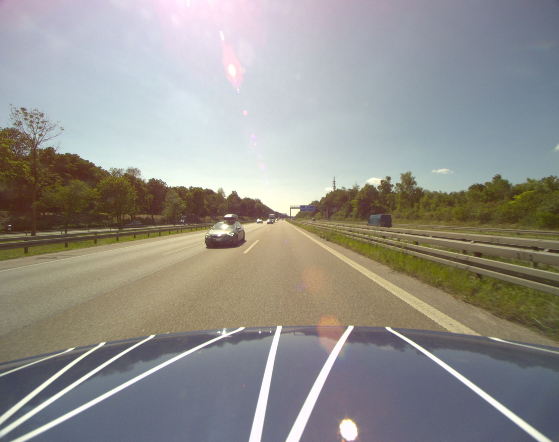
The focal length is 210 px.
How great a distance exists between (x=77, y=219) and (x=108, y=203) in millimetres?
34676

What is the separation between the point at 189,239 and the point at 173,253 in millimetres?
8199

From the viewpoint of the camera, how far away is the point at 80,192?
2151 cm

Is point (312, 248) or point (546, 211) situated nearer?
point (312, 248)

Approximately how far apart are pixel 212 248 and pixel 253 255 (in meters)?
3.47

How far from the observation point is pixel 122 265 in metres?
8.06

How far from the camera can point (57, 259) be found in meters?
10.0

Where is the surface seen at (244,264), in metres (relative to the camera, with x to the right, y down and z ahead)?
(-1.32, 1.60, 7.85)

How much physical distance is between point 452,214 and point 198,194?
189 ft

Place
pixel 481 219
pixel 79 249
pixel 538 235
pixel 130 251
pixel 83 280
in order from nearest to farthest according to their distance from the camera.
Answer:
pixel 83 280 → pixel 130 251 → pixel 79 249 → pixel 538 235 → pixel 481 219

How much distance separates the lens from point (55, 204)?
65.4 ft

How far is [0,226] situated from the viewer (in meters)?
38.9

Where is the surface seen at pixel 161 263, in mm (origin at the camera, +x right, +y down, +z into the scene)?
(-4636, 1662, 8320)

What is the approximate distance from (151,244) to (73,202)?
14584 mm

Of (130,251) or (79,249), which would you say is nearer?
(130,251)

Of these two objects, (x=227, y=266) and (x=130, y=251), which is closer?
(x=227, y=266)

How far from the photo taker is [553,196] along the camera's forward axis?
2592cm

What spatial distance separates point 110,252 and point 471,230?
1451 inches

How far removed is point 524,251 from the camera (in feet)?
18.9

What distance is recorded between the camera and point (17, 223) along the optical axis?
4200cm

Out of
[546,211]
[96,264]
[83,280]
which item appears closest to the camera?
[83,280]

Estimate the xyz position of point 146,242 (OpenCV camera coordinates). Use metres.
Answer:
(-10.51, 1.69, 16.76)

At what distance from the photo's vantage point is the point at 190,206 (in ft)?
182
